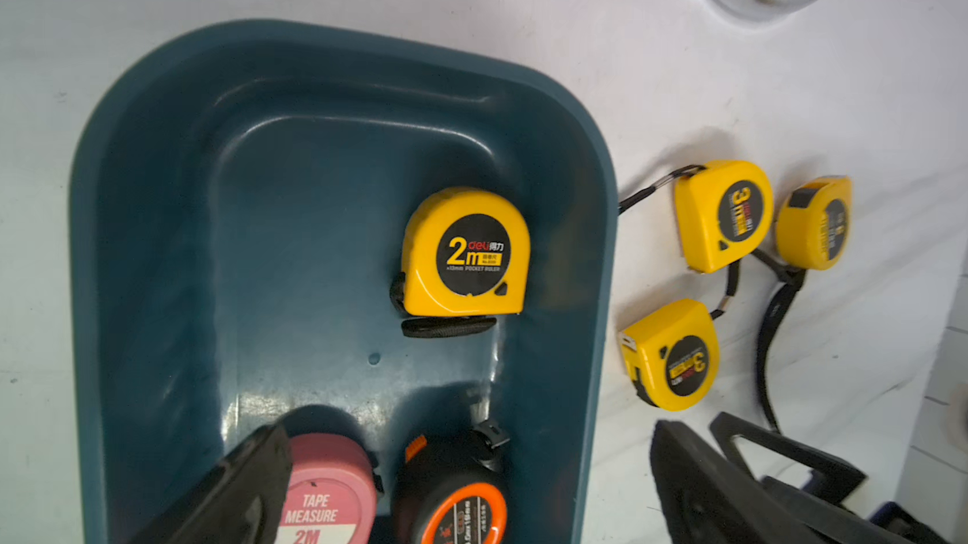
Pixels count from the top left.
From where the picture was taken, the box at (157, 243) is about 12 cm away.
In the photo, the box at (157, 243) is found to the left of the gripper.
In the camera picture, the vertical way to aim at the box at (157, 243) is up.
